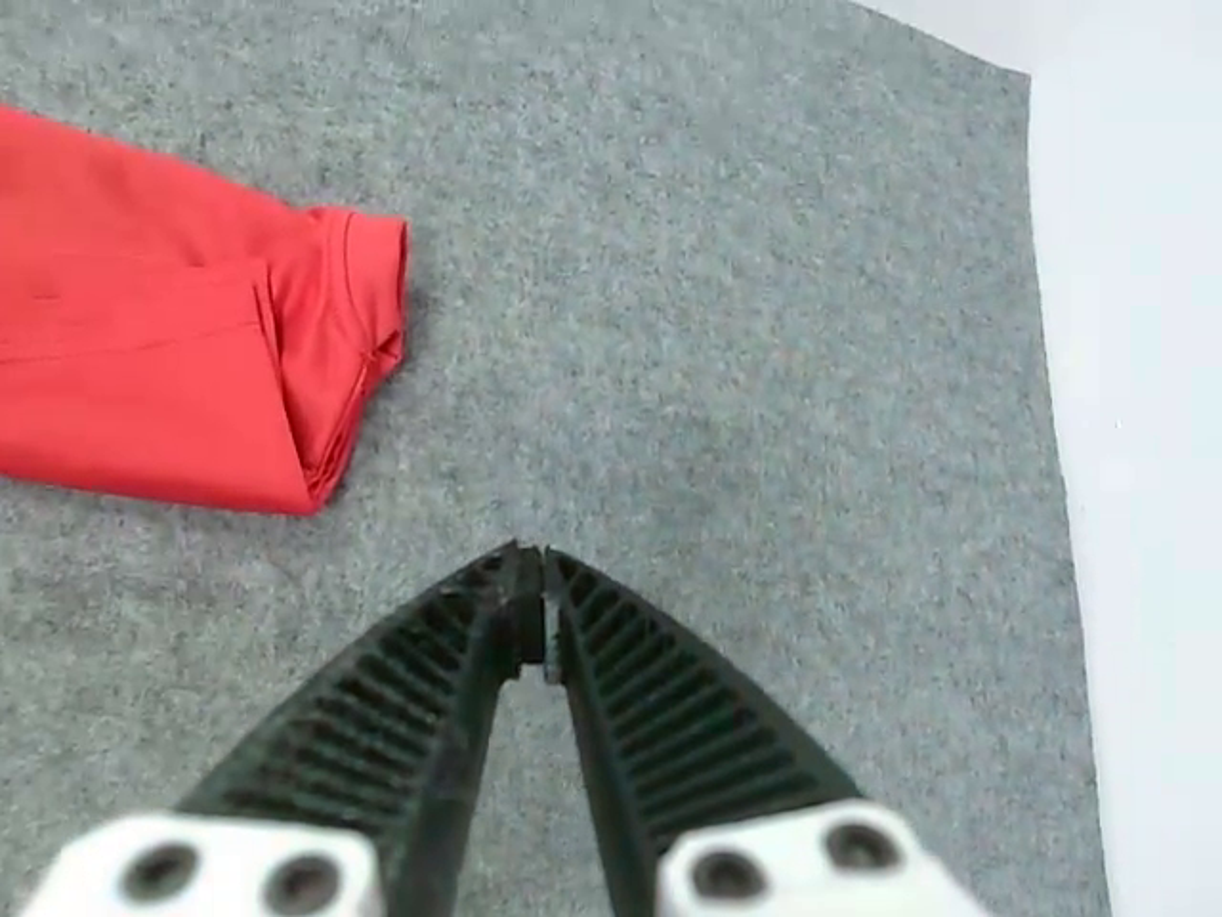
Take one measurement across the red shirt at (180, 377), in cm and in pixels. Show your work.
True size ~ 12.3 cm
Edges: (164, 499), (209, 173)
Size in pixels = sqrt((209 - 164)**2 + (499 - 173)**2) = 329 px
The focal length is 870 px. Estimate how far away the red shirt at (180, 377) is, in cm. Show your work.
Depth = focal length * true size / size in pixels = 870 * 12.3 / 329 = 32.5 cm
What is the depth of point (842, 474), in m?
0.45
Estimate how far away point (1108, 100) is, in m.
0.55
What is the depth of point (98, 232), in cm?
31.6
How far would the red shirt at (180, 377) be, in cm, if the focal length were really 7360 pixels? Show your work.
Depth = focal length * true size / size in pixels = 7360 * 12.3 / 329 = 275.2 cm
